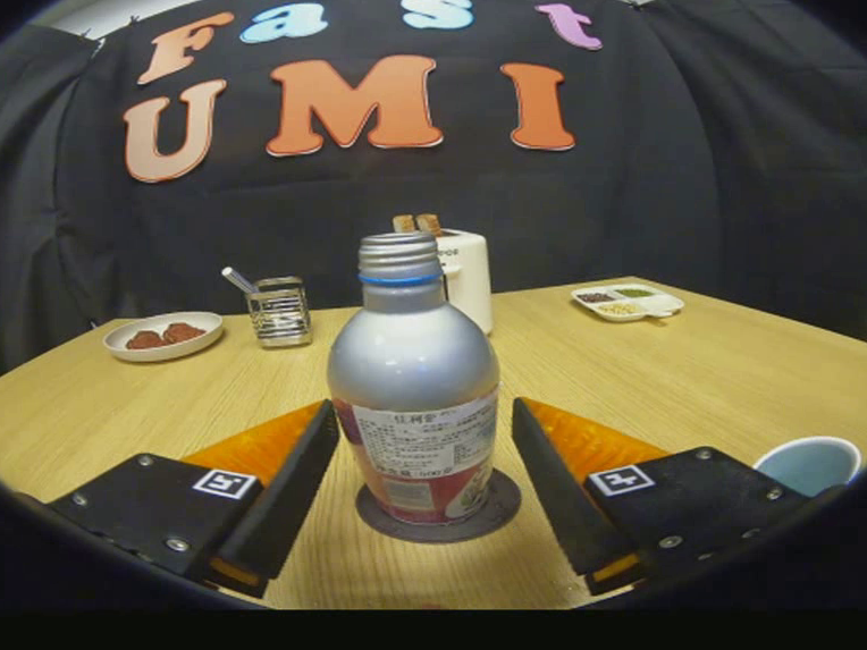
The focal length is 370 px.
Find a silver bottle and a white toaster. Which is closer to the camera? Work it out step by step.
Silver bottle: at (414, 388), depth ≈ 10.5 cm
White toaster: at (469, 277), depth ≈ 39.1 cm
Comparison: 10.5 < 39.1
Answer: silver bottle
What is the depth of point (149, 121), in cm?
56.3
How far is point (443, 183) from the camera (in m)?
0.628
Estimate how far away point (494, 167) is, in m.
0.626
